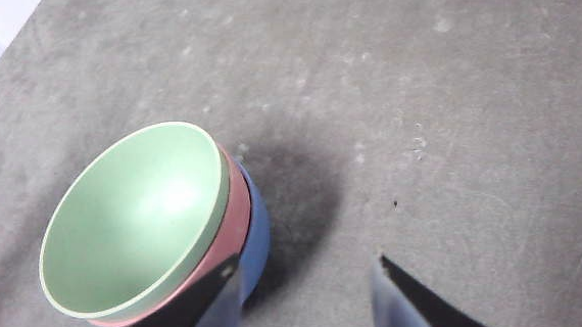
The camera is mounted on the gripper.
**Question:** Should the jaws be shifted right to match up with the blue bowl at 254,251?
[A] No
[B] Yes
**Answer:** [A] No

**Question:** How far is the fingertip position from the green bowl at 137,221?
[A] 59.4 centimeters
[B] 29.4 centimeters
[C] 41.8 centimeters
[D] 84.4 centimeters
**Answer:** [B] 29.4 centimeters

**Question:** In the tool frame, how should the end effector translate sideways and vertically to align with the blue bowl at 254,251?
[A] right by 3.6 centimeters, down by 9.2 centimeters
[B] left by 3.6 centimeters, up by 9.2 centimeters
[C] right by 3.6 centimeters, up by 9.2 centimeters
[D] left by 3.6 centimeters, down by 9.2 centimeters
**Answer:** [D] left by 3.6 centimeters, down by 9.2 centimeters

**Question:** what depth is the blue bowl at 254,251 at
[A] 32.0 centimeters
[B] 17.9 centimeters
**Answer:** [A] 32.0 centimeters

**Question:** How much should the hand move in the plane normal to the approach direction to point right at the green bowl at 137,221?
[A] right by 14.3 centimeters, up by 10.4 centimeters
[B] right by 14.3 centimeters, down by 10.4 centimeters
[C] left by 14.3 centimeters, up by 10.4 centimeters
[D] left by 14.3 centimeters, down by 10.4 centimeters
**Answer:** [D] left by 14.3 centimeters, down by 10.4 centimeters

